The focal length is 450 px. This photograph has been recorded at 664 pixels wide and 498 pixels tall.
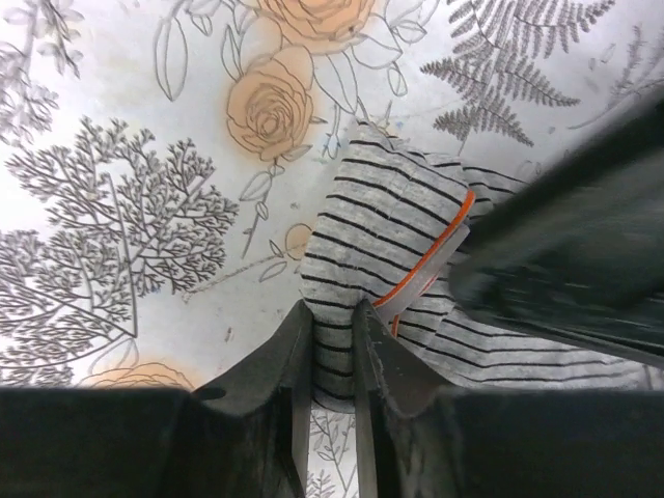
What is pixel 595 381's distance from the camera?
0.189 meters

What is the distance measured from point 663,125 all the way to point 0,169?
6.92 inches

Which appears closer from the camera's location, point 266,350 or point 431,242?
point 266,350

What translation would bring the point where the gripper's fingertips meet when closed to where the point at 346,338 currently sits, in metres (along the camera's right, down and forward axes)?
(0.004, 0.008, -0.011)

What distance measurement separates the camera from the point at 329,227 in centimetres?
13.8

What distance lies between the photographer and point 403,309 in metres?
0.149

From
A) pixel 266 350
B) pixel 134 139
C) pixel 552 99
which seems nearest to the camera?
pixel 266 350

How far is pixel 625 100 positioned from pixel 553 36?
0.174 feet

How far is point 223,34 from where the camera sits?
0.406ft

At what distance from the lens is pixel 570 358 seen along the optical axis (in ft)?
0.591

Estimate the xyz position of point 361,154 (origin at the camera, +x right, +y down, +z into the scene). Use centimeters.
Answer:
(0.9, -2.9, 14.0)

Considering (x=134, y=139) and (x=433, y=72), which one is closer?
(x=134, y=139)

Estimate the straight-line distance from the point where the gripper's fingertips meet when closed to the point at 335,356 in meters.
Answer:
0.017

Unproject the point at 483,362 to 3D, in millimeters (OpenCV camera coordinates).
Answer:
(58, 44, 171)

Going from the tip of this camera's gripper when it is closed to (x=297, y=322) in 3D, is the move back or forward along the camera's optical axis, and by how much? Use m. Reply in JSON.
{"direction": "back", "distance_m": 0.029}

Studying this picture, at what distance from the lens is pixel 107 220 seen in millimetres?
125

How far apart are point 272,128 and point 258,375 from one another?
8.0 centimetres

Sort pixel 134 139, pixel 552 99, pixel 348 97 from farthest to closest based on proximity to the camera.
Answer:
1. pixel 552 99
2. pixel 348 97
3. pixel 134 139

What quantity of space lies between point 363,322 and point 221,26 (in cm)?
8.9

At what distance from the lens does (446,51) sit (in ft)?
0.501

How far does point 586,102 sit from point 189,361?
186mm

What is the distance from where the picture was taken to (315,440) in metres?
0.179

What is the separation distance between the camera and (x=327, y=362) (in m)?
0.139

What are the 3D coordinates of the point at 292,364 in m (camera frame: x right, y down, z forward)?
(-0.008, 0.024, 0.092)

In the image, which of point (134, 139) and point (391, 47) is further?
point (391, 47)

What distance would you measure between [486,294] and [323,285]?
0.050m

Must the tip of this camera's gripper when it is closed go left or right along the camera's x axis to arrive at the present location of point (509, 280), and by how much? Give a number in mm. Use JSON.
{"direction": "right", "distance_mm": 41}
